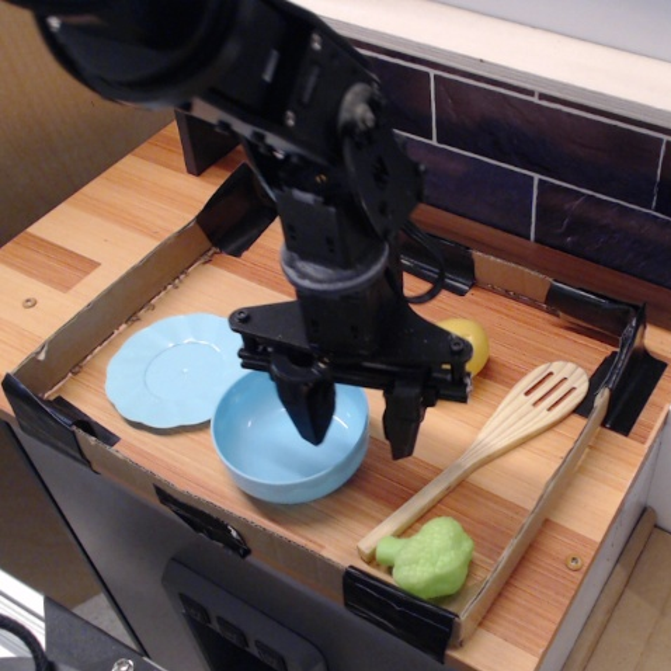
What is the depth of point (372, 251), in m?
0.310
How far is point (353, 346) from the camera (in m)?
0.333
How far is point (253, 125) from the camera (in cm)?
22.2
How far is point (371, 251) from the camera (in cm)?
30.9
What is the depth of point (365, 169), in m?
0.268
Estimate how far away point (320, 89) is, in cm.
23.6
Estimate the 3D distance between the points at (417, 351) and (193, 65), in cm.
17.1
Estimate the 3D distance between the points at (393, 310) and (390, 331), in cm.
1.2
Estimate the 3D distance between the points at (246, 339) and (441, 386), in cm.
8.5
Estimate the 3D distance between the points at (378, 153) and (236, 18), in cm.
9.2
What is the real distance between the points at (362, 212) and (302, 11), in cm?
7.3
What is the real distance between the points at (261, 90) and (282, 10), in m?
0.021
